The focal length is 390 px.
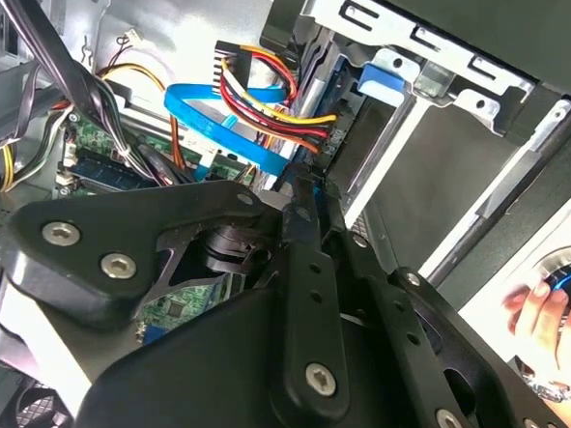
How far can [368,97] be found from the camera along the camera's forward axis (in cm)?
14.7

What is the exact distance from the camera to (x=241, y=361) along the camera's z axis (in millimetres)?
68

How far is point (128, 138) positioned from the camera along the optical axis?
0.797 ft

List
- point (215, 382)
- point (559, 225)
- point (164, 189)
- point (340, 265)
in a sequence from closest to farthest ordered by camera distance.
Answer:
point (215, 382) < point (164, 189) < point (340, 265) < point (559, 225)

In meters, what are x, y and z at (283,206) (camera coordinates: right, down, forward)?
(-0.001, -0.003, 0.130)

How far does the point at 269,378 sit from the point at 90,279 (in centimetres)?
3.5

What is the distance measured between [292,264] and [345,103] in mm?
83

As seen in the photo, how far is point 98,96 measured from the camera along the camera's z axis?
0.213 meters

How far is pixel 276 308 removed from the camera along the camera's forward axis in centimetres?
8.1

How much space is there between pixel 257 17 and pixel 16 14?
0.159 m

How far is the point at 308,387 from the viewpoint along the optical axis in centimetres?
6.1

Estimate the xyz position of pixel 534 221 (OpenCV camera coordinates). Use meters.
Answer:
(0.099, 0.003, 0.152)

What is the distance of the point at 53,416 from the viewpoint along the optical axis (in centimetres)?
32.5

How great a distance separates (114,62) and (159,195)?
0.231 metres

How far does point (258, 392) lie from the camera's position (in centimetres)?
6.4

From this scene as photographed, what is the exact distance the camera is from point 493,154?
7.08 inches

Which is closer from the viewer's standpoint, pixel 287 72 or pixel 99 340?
pixel 99 340

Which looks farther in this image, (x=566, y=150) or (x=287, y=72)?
(x=287, y=72)

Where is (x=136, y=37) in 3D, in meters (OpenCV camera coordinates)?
(-0.108, -0.128, 0.274)

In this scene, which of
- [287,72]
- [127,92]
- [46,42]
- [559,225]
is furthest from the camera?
[559,225]

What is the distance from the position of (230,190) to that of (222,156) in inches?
8.53

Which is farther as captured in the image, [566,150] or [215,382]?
[566,150]

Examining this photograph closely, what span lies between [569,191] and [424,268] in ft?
0.206
